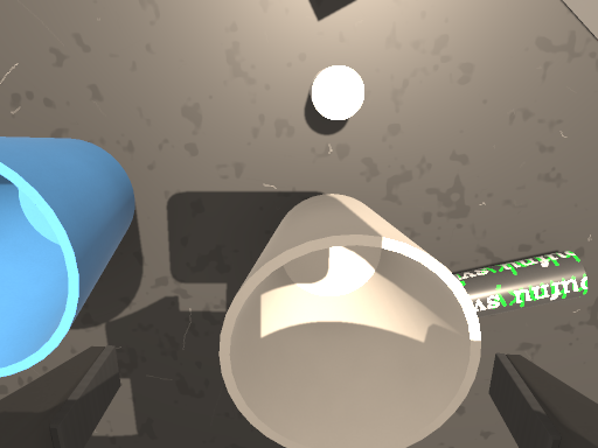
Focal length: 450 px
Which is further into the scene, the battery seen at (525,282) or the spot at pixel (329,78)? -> the battery seen at (525,282)
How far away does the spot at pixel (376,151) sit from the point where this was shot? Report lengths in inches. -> about 7.7 in
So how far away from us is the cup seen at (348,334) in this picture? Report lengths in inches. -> about 7.4 in
